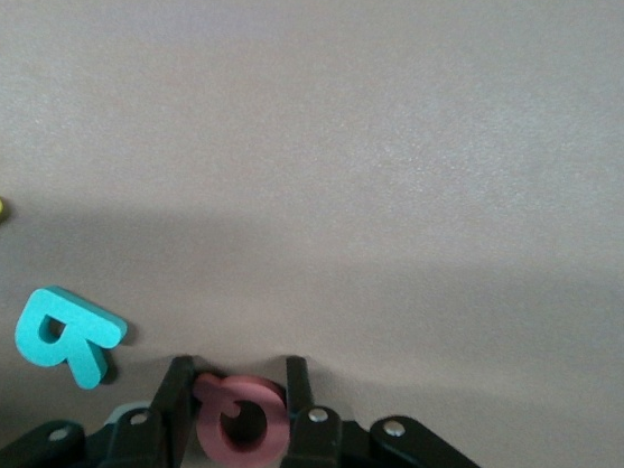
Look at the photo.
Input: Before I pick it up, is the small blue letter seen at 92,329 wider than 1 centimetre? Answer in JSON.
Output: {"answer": true}
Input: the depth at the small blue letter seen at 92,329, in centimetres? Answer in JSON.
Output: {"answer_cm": 14.7}
